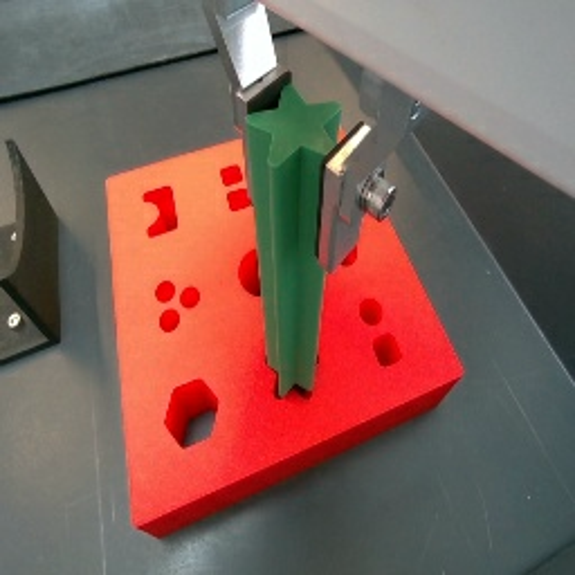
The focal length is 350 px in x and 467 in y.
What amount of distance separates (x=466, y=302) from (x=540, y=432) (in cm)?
9.8

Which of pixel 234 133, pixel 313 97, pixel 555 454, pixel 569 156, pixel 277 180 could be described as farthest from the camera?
pixel 313 97

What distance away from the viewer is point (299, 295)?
0.559 feet

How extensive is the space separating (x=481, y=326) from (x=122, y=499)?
319 mm

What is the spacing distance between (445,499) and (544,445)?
9.2cm

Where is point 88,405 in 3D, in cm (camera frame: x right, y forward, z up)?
(-15.7, 28.3, -7.2)

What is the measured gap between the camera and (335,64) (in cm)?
48.7

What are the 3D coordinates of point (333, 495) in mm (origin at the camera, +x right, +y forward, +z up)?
(39, 258, -115)

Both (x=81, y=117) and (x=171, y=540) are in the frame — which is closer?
(x=171, y=540)

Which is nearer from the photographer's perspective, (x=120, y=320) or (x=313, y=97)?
(x=120, y=320)

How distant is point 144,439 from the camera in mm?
223

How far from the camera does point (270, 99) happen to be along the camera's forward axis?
13.2cm

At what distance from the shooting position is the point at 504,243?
34.0cm

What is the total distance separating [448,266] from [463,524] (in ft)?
0.579

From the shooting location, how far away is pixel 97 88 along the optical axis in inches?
18.02

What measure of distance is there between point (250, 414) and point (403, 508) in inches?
4.97

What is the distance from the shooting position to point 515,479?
264 mm

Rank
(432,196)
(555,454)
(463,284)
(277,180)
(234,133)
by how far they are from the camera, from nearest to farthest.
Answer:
(277,180) < (555,454) < (463,284) < (432,196) < (234,133)

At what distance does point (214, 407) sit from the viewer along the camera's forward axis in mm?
267

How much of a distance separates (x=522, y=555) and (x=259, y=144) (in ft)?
0.913

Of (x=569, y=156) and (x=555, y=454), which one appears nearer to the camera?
(x=569, y=156)

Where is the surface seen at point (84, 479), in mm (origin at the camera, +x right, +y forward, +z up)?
(-147, 259, -108)

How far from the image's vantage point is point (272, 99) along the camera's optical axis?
13.3cm
